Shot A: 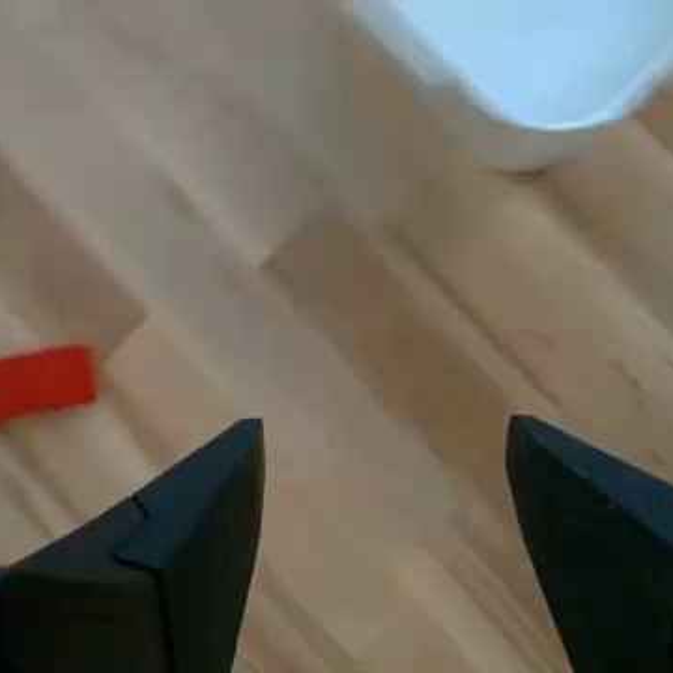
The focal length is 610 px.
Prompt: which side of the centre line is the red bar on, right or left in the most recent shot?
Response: left

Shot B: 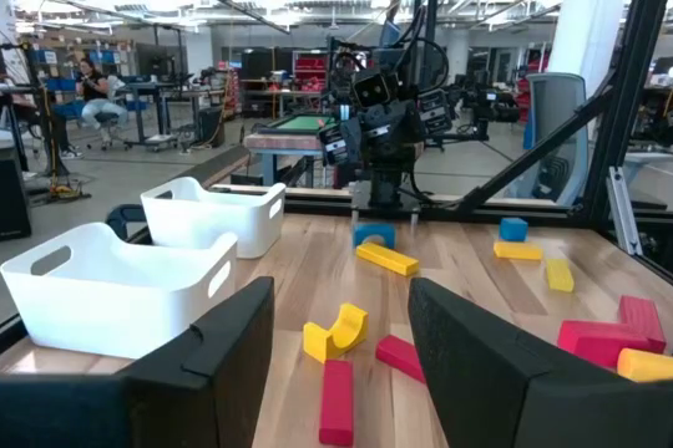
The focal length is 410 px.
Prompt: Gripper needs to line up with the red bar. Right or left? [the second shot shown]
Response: right

